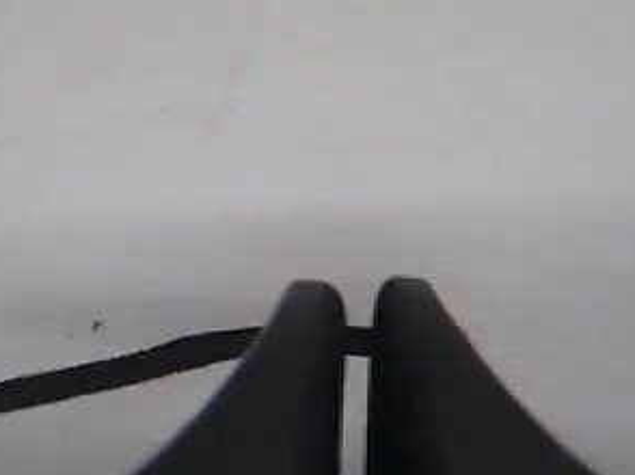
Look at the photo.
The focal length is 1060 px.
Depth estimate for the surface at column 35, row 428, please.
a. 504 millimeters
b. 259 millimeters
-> b
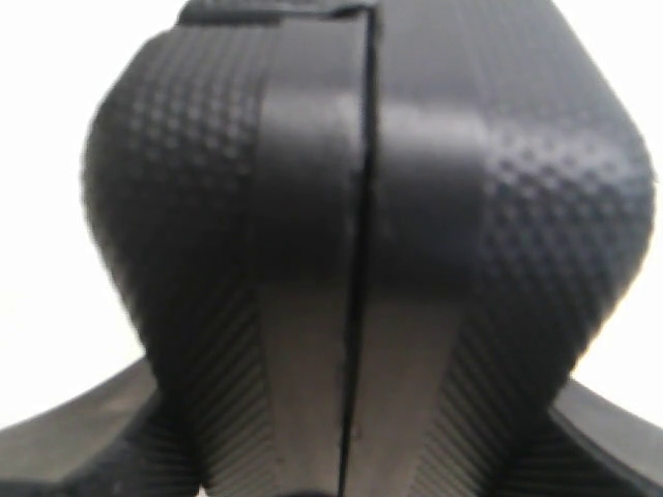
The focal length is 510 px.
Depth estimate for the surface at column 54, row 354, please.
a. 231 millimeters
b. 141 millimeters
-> a
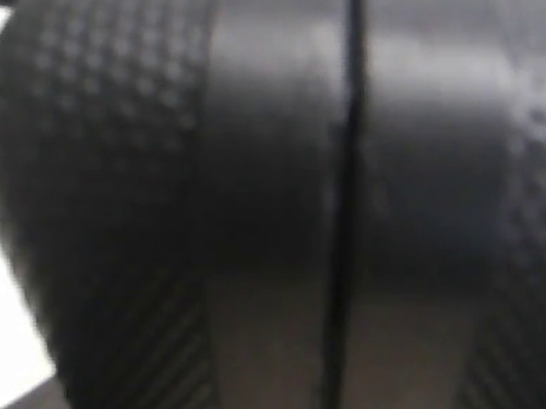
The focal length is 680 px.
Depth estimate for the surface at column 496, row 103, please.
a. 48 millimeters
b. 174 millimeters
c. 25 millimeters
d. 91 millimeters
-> a
